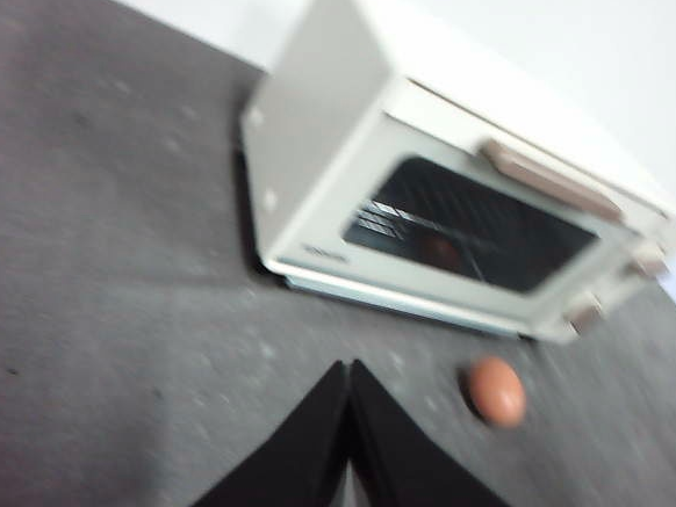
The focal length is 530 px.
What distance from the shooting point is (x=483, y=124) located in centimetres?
33.3

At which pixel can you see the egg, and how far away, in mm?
(497, 390), 440 mm

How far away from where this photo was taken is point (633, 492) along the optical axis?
1.627 ft

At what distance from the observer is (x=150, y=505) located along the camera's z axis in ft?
0.870

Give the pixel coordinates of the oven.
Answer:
(433, 201)

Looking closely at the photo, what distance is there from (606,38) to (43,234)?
0.794 metres

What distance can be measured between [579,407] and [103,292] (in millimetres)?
473

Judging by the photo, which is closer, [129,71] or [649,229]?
[649,229]

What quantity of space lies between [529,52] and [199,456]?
28.54 inches

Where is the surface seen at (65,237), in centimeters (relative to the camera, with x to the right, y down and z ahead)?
(-17.8, -1.1, 35.0)

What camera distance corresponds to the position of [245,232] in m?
0.455

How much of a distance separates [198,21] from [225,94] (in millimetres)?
135

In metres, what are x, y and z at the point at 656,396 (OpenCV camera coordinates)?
(0.408, 0.183, 0.672)

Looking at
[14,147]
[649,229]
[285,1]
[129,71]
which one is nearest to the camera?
[14,147]

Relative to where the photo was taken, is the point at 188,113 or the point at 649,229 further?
the point at 188,113

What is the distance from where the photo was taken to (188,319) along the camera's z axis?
0.357m

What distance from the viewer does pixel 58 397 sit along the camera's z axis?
0.277 meters

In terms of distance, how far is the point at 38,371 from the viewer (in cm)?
28.1

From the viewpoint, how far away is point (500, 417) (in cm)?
43.7
